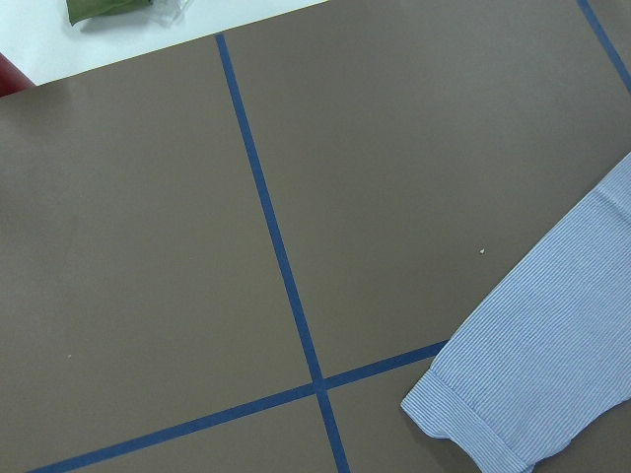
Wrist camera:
Identify the one closer to the camera: the surface at x=361, y=127 or the surface at x=596, y=438. -> The surface at x=596, y=438.
Where along the depth axis is the surface at x=558, y=417, counting from the camera? -> 0.393 m.
I want to know how far the surface at x=506, y=273 is from the camera. -> 0.436 m.
How far does the surface at x=563, y=404 lie from the point of view of this shot? -> 0.397 m.
the camera and the surface at x=460, y=378 less than 0.8 m apart? -> Yes.
Can you tell how far the surface at x=347, y=413 is from the camera? -> 0.409 m.
